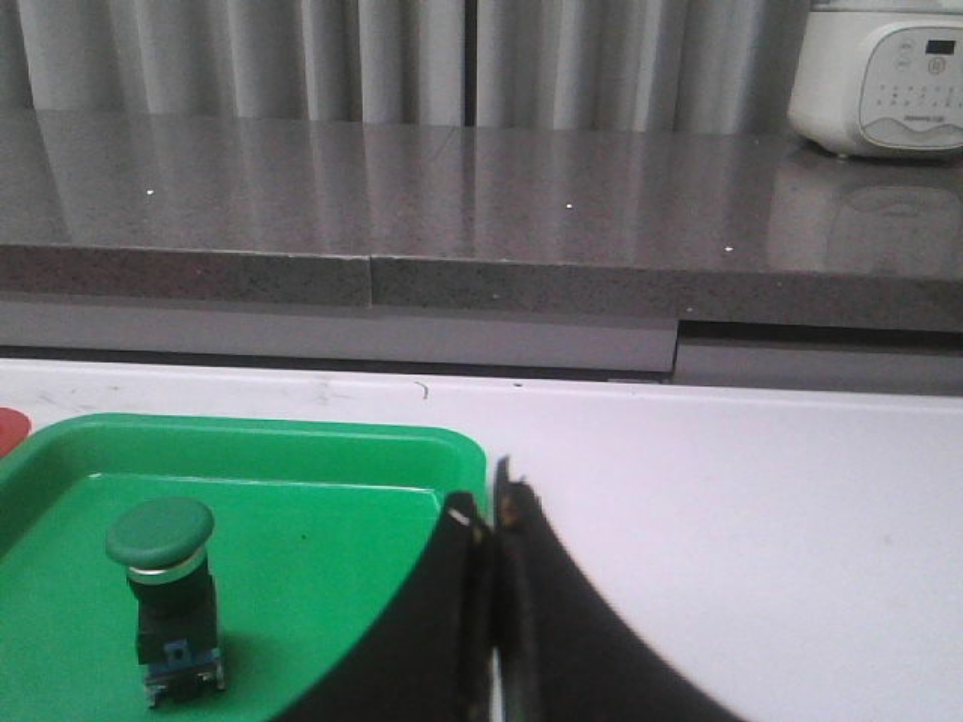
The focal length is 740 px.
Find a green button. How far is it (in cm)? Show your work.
Location: (161, 530)
Opposite edges: (109, 532), (209, 532)
Apparent span = 209 - 109 = 100 px
True span ~ 3.7 cm
Depth = focal length * true span / apparent span = 740 * 3.7 / 100 = 27.4 cm
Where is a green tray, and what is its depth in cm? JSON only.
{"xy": [325, 507], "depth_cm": 41.4}
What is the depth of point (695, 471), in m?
0.458
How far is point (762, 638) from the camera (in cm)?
33.8
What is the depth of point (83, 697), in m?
0.301
